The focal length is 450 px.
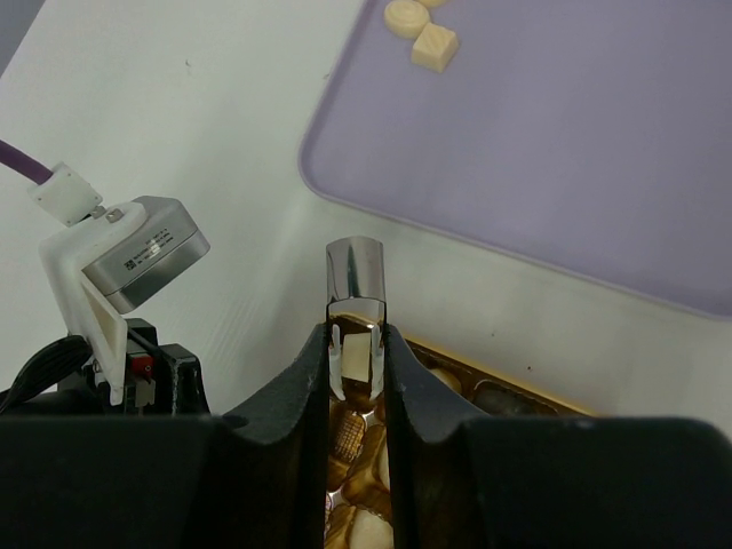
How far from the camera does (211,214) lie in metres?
0.34

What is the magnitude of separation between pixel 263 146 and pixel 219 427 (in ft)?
1.10

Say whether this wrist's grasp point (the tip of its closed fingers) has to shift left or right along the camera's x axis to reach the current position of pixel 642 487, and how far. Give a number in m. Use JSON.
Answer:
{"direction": "right", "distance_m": 0.022}

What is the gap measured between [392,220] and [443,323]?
0.08 metres

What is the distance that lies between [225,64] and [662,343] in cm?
37.9

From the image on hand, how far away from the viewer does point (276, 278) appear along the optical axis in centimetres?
31.8

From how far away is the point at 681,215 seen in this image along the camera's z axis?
0.27m

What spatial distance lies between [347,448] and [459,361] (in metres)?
0.08

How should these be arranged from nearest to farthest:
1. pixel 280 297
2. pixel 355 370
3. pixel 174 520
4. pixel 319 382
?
pixel 174 520 < pixel 319 382 < pixel 355 370 < pixel 280 297

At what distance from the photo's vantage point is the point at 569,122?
29.6 cm

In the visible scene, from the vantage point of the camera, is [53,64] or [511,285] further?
[53,64]

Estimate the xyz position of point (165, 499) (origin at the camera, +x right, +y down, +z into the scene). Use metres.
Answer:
(-0.014, 0.016, 0.031)

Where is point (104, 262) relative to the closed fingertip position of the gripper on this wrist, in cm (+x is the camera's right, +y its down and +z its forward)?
(-8.5, -2.5, 0.0)

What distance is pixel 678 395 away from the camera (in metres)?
0.25

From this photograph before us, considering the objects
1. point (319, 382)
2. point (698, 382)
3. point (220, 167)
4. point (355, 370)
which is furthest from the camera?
point (220, 167)

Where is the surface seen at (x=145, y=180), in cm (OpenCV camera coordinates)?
(-17.9, -7.8, 36.3)

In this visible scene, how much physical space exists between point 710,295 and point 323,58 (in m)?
0.31

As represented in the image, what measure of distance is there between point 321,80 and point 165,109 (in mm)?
139

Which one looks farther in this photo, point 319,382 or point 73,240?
point 73,240

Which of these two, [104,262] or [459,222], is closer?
[104,262]

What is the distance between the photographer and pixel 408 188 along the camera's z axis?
1.017 ft

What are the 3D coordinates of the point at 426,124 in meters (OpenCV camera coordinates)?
(0.044, -0.108, 0.318)

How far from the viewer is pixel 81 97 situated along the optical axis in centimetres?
40.2

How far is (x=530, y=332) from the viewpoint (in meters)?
0.27

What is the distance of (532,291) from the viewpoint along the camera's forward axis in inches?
10.94

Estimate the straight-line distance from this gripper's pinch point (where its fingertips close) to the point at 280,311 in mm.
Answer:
172

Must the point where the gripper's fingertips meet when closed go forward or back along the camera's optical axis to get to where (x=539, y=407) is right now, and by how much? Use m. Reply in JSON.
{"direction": "forward", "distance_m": 0.072}
